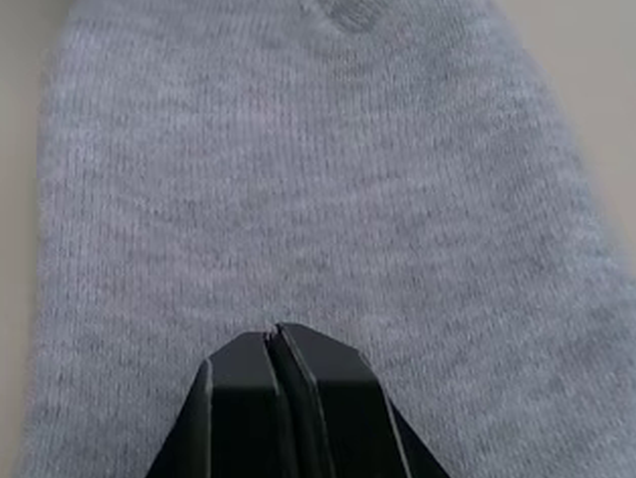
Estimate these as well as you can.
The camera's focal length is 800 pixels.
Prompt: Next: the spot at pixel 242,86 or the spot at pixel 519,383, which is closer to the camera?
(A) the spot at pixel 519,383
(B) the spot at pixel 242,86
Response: (A) the spot at pixel 519,383

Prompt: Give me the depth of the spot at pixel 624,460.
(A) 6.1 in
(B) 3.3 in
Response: (B) 3.3 in

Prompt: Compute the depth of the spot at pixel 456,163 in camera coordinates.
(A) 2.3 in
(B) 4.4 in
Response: (B) 4.4 in

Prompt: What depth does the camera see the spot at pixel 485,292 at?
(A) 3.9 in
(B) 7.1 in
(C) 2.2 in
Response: (A) 3.9 in

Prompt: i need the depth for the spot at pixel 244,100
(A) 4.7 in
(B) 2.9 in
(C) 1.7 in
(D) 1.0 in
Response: (A) 4.7 in

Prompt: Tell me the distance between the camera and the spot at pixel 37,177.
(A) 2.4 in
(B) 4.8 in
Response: (B) 4.8 in

